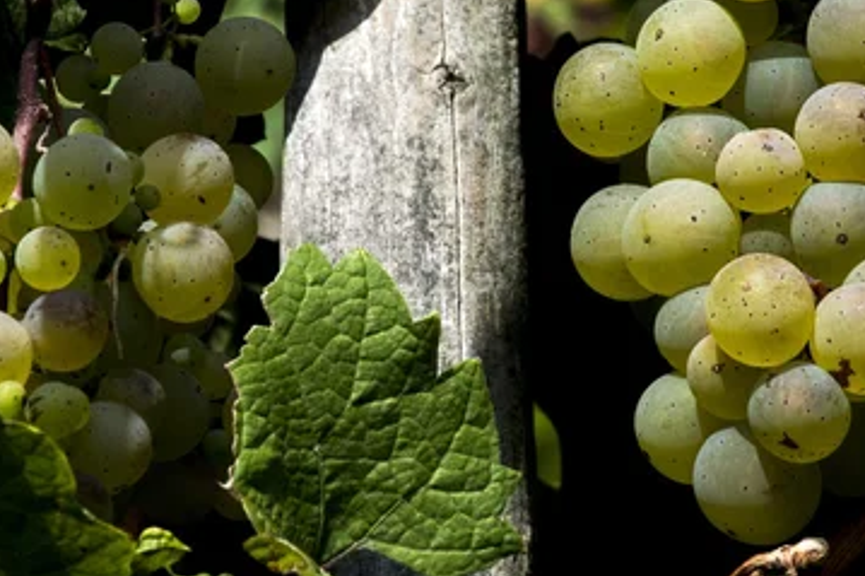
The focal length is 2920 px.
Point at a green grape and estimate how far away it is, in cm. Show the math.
Pixel: (752, 490)
Endpoints: (697, 459), (810, 519)
Size in the image = sqrt((810 - 697)^2 + (519 - 459)^2) = 128 px
Real size ≈ 1.4 cm
Distance = focal length * real size / size in the image = 2920 * 1.4 / 128 = 31.9 cm
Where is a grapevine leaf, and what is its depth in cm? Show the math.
Pixel: (365, 427)
Endpoints: (273, 283), (461, 574)
Size in the image = sqrt((461 - 273)^2 + (574 - 283)^2) = 346 px
Real size ≈ 3.7 cm
Distance = focal length * real size / size in the image = 2920 * 3.7 / 346 = 31.2 cm
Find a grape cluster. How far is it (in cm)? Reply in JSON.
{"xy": [810, 165], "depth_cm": 32.7}
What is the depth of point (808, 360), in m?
0.322
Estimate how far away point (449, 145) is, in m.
0.350
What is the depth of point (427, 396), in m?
0.316
